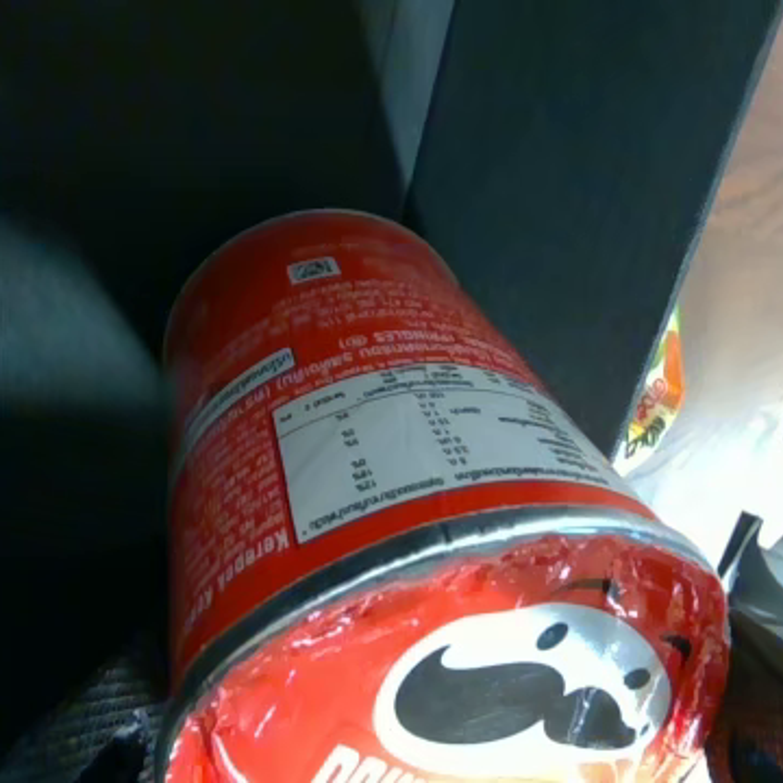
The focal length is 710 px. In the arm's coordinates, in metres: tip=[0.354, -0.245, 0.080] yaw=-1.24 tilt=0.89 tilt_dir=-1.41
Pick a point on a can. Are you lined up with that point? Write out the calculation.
Can: at (451, 616)
Where the gripper would land if lowered straight down: (426, 642)
Gap right in the picture ≈ -0.009 m, after correcting for the viewing angle (in raw pixels, the point is right of the landing spot)
Gap up in the picture ≈ 0.021 m
Picture right, in the arm's axes = (cos(yaw), sin(yaw)) = (cos(-1.24), sin(-1.24)) = (0.325, -0.946)
Picture up, in the arm's axes = (-sin(yaw), cos(yaw)) = (0.946, 0.325)
Move = gap right × picture right + gap up × picture up = -0.009 × (0.325, -0.946) + 0.021 × (0.946, 0.325) = (0.017, 0.015) m
Target = tip + move = (0.354, -0.245) + (0.017, 0.015) = (0.371, -0.230) m
Length of the move = √(0.017² + 0.015²) = 0.023 m
Lined up (within 0.02 m)? 0.023 ≥ 0.02, so no
